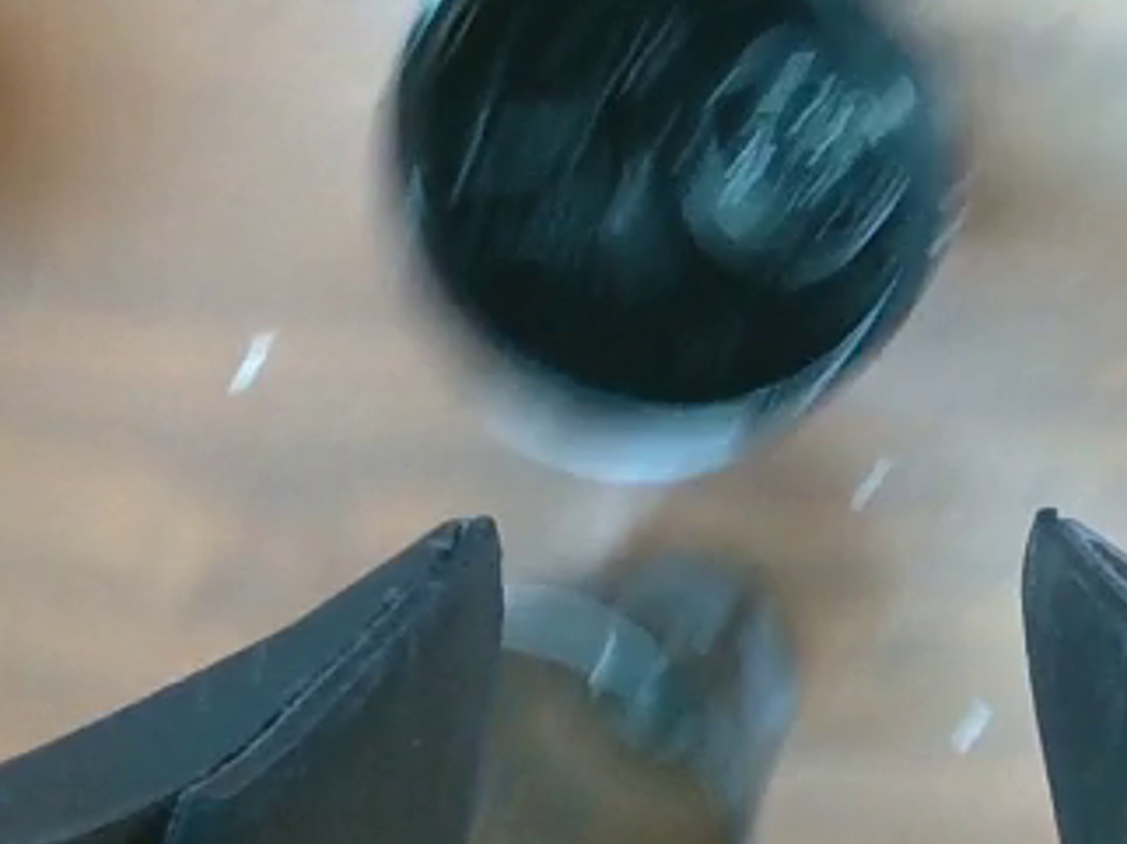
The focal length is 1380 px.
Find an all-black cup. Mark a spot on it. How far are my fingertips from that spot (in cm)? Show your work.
Where the fingertips would meet: at (756, 548), depth ≈ 14.9 cm
All-black cup: at (677, 134), depth ≈ 22.4 cm
Forward = object depth - fingertip depth = 22.4 - 14.9 = 7.5 cm
Right of the fingertips ≈ -1.4 cm
Down from the fingertips ≈ -5.8 cm
Straight-line distance = √(forward² + right² + down²) = √(7.5² + (-1.4)² + (-5.8)²) = 9.6 cm
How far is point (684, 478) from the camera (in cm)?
34.7
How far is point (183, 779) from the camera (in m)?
0.080
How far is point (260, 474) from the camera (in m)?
0.379
